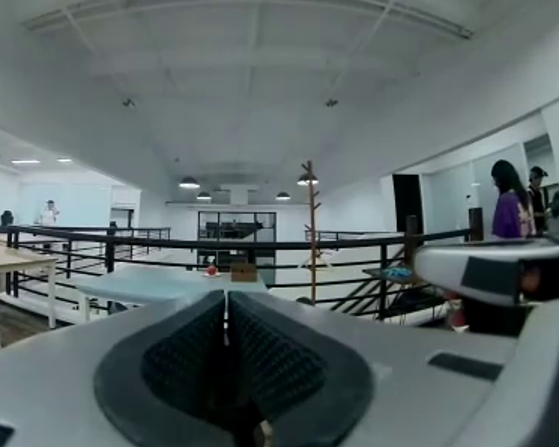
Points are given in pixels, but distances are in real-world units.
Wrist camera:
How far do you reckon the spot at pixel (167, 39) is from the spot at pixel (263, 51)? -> ~140 cm
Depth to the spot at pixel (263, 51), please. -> ~270 cm
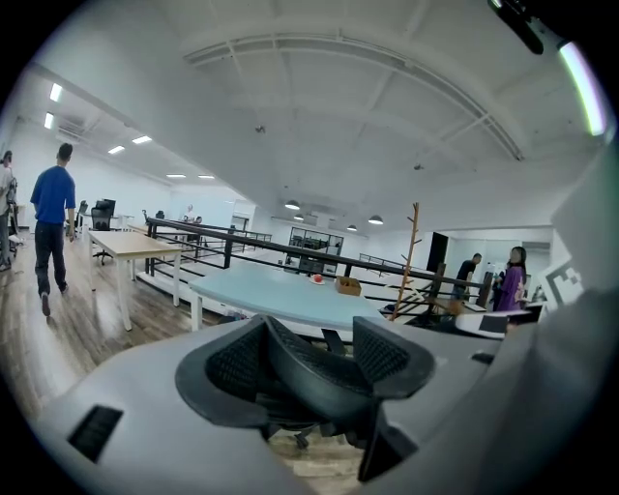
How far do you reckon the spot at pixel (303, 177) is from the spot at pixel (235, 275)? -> ~488 cm
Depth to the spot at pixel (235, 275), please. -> ~107 cm
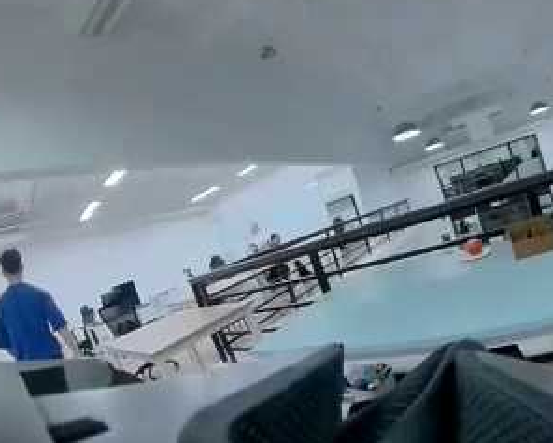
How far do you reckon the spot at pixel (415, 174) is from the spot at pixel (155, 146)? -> ~611 cm
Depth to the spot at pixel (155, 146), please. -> ~291 cm
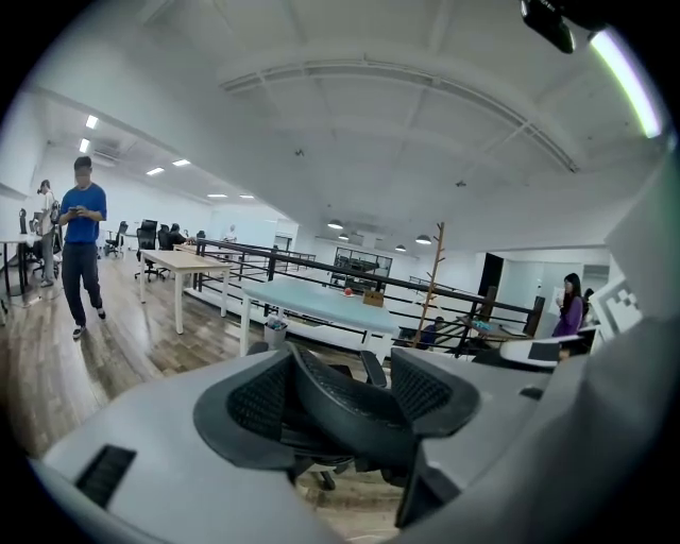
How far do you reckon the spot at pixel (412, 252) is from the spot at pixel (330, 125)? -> ~737 cm
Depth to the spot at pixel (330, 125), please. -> ~247 cm
